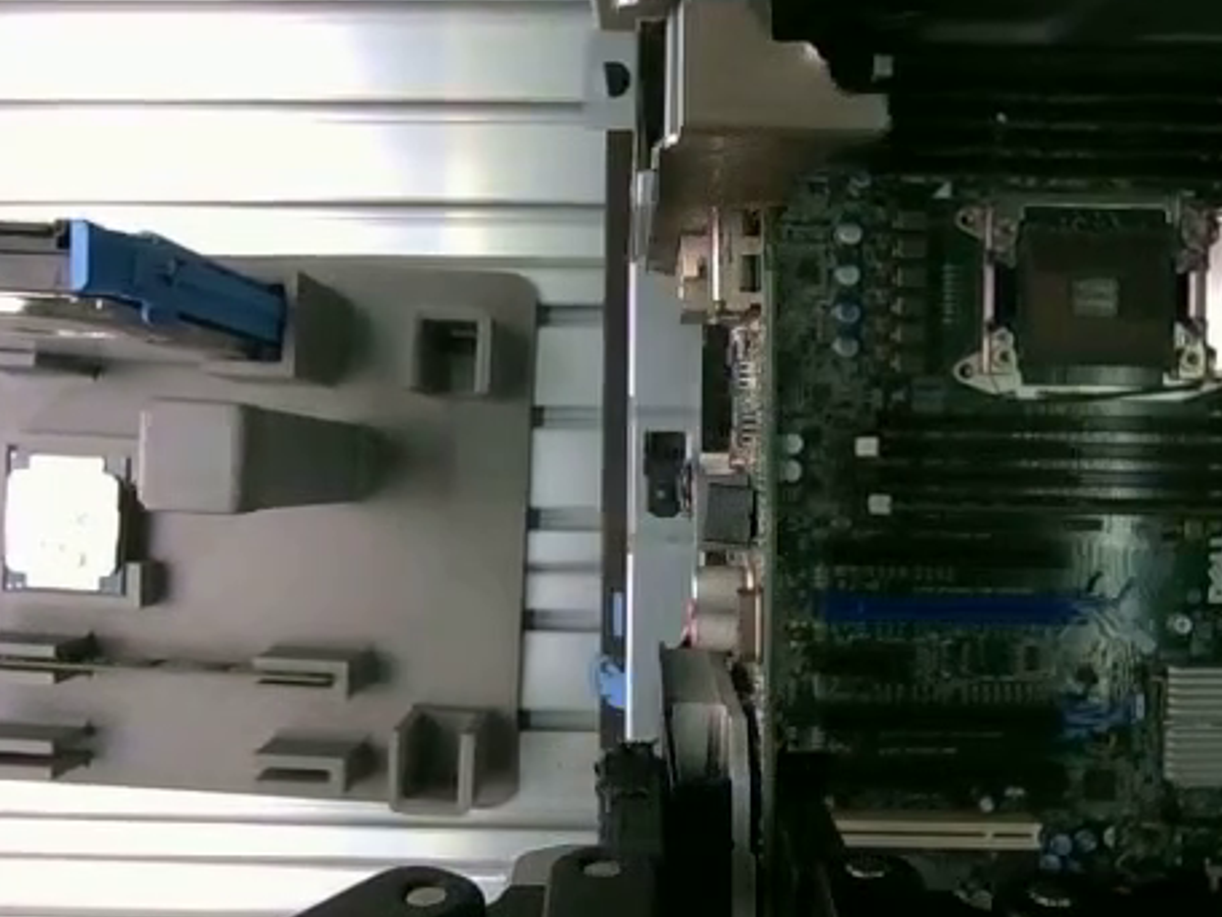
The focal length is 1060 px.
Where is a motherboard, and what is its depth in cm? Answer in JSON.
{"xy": [1108, 443], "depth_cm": 38.7}
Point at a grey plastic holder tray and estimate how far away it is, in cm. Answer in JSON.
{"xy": [293, 623], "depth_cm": 41.0}
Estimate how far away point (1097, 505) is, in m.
0.388
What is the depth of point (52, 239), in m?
0.258
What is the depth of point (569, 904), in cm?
10.2
